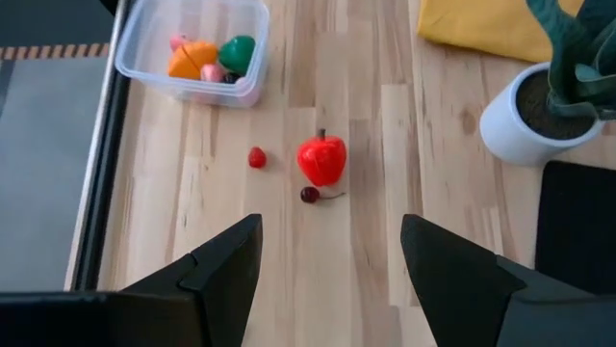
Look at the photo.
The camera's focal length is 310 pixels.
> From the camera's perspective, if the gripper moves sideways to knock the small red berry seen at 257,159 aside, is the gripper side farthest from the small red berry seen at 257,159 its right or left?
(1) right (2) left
1
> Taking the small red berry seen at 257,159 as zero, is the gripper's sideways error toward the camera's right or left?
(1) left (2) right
2
